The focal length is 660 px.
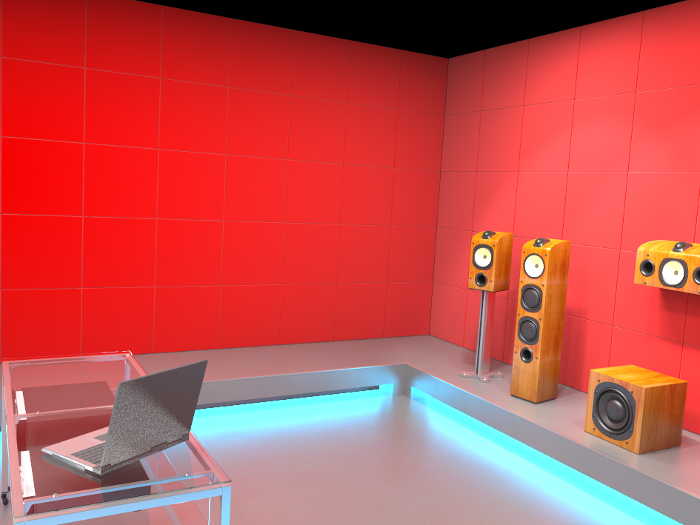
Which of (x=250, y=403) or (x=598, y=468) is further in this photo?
(x=250, y=403)

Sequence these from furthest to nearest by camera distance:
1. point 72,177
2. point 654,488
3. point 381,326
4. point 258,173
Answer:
point 381,326
point 258,173
point 72,177
point 654,488

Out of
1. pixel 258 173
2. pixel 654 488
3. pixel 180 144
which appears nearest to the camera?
pixel 654 488

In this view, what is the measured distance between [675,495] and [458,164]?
3339mm

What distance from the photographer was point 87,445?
6.58 feet

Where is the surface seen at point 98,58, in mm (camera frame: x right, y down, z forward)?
(-1703, -1382, 4455)

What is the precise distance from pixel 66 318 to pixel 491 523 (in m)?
3.12

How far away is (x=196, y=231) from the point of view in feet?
16.1

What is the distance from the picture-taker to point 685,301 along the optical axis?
12.6 feet

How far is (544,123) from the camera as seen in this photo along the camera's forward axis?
481cm

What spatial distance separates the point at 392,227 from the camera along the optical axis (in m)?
5.75

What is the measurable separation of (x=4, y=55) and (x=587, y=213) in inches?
156

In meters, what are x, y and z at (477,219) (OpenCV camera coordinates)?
(1.06, -0.36, 5.48)

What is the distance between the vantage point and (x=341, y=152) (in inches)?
213

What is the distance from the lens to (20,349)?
4441mm

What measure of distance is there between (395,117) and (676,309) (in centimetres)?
278

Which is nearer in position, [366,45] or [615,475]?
[615,475]

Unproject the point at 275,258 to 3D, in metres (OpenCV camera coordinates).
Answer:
(-0.59, -0.04, 5.25)

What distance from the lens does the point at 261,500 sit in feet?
10.6

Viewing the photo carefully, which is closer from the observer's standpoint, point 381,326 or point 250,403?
point 250,403

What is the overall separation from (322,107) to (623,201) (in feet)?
7.90

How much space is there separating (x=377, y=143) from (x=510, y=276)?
1582 millimetres

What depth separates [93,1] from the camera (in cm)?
440
